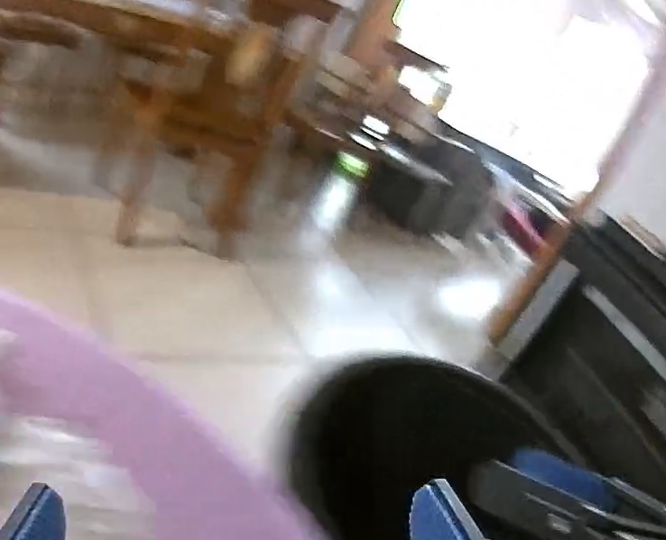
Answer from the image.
### What's the camera's distance to the point at x=315, y=187? Use cm. A rough figure will do.
309 centimeters

### How far into the scene is the point at x=300, y=125, counting from the camera? Use cm. A rough figure will do.
247 centimeters

### Please determine how far apart the point at x=106, y=359 and the point at x=300, y=125 are. Use cm. A rough figure will do.
231 centimeters

